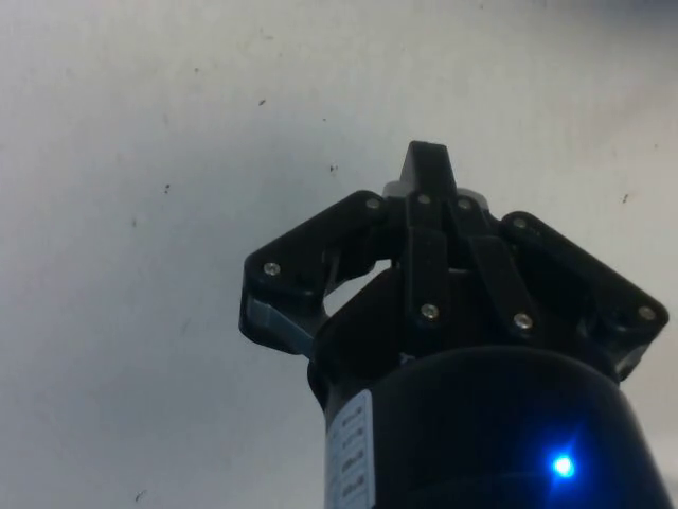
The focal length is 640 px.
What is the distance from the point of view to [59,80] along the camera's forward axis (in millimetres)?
361

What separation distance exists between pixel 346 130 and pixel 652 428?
0.36 metres

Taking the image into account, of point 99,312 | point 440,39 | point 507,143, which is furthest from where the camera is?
point 99,312

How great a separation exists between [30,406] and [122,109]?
9.58 inches

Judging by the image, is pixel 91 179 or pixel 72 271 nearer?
pixel 91 179

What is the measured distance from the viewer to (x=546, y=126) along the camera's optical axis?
0.40 meters

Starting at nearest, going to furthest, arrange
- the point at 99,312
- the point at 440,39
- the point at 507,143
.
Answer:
the point at 440,39 → the point at 507,143 → the point at 99,312

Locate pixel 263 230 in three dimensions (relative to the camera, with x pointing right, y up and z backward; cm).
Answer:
(-5.0, 2.3, -41.7)

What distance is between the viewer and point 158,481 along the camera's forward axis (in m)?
0.53

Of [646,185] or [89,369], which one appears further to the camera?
[89,369]

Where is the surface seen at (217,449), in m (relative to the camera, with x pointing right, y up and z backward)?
(-0.098, -0.145, -0.514)

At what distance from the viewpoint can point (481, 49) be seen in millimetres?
368

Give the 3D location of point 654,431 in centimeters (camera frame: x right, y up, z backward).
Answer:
(25.8, -13.6, -53.5)

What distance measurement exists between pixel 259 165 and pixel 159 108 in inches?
2.57

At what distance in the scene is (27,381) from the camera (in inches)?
18.34

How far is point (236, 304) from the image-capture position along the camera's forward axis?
445mm

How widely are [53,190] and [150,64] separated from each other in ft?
0.33

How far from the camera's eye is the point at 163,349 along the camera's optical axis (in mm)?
460

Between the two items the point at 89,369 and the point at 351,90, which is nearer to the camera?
the point at 351,90

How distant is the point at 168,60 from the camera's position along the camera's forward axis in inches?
14.17

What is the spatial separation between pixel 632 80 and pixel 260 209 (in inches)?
9.33

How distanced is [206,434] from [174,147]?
234 millimetres

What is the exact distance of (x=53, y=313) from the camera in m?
0.44
